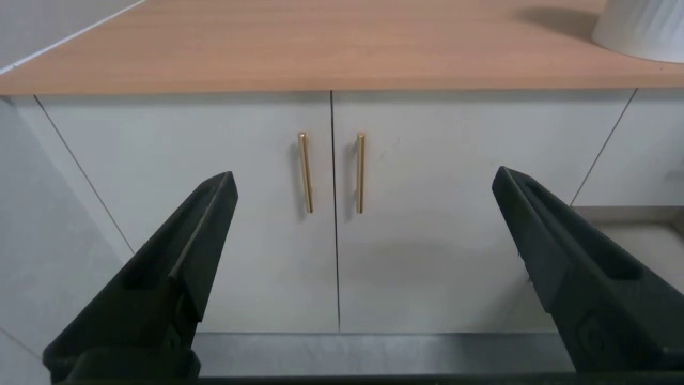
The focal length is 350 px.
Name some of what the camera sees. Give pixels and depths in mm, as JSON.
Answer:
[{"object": "white cabinet doors", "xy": [449, 214], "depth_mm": 585}]

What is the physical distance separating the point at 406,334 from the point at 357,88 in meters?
0.768

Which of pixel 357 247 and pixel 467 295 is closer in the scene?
pixel 357 247

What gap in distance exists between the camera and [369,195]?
54.9cm

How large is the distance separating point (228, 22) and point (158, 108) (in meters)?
0.255

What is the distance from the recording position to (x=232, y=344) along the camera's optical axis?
3.144 feet

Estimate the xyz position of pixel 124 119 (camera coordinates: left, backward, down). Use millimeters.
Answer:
(282, -451, -102)

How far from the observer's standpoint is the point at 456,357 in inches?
36.62

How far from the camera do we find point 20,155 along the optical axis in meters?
0.454

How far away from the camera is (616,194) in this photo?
563mm

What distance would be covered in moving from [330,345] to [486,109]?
2.482ft

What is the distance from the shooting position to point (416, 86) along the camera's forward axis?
1.348 ft

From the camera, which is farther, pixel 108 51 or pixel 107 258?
pixel 107 258

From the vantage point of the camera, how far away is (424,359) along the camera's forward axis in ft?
3.041

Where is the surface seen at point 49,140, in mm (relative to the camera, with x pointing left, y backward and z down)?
(403, -478, -79)

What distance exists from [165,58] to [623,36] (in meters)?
0.629

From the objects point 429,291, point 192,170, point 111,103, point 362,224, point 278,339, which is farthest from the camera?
point 278,339

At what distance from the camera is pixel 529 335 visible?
0.968 metres
